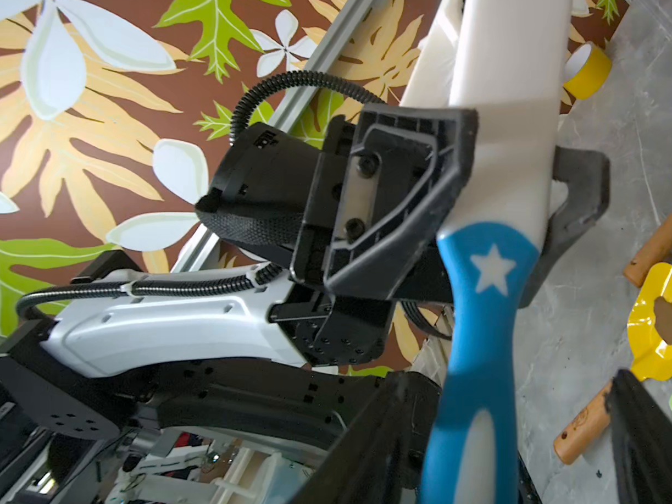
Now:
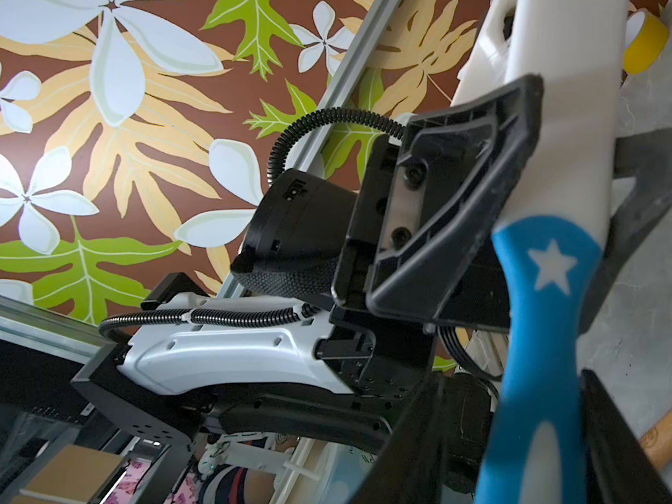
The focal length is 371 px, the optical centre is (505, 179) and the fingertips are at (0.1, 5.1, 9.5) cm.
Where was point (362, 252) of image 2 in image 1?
[319, 233]
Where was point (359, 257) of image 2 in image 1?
[317, 238]
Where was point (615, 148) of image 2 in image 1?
[554, 163]
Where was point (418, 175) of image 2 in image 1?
[371, 165]
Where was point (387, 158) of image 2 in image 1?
[343, 137]
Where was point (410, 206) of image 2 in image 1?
[365, 194]
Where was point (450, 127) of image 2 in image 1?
[399, 131]
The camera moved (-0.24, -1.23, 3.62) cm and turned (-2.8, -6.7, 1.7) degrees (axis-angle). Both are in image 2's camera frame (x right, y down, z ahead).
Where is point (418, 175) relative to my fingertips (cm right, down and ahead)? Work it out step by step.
In image 1: (371, 165)
Lens distortion: small, but non-square pixels can throw off triangulation
Depth ≈ 13.5 cm
Right of the camera = (x - centre x) × depth / focal length = (418 - 505) × 13.5 / 371 = -3.2 cm
Down from the camera = (y - centre y) × depth / focal length = (175 - 179) × 13.5 / 371 = -0.1 cm
From the fingertips = (right, down, depth) - fingertips = (-3.2, -0.1, 13.5) - (0.1, 5.1, 9.5) = (-3.3, -5.2, 4.0) cm
Is that point where the fingertips would close? no
